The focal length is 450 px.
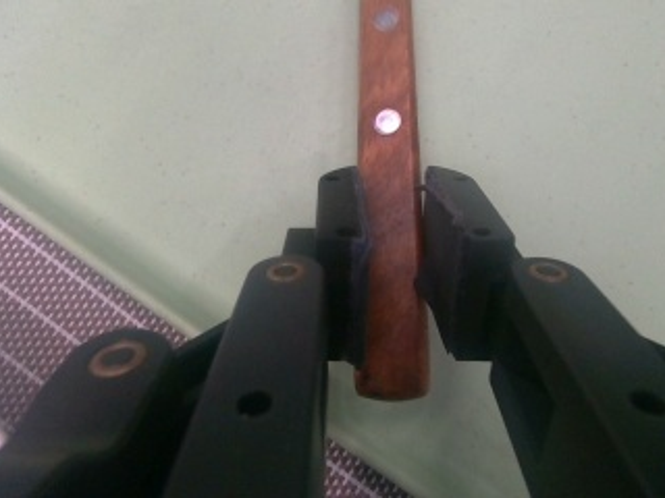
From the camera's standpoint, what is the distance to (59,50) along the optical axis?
0.407 ft

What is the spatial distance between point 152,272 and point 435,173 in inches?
2.83

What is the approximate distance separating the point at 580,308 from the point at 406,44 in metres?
0.072

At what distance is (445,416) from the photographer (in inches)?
4.24

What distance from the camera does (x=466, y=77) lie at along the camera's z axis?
4.69 inches

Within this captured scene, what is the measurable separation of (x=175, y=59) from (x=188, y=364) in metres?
0.088

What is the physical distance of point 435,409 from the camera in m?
0.108

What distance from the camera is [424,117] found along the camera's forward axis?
118 millimetres

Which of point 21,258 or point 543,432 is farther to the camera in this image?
point 21,258

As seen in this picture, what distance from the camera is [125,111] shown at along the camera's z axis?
0.121 m

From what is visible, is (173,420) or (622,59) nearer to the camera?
(173,420)

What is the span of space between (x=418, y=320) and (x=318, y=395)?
41mm

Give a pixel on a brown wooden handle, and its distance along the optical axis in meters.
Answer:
[391, 198], 0.098 meters

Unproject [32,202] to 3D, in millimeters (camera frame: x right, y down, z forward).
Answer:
(-76, -12, 120)

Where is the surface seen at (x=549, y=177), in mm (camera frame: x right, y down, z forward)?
(57, -19, 115)

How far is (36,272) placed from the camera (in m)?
0.121

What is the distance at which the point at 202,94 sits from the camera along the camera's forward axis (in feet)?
0.398
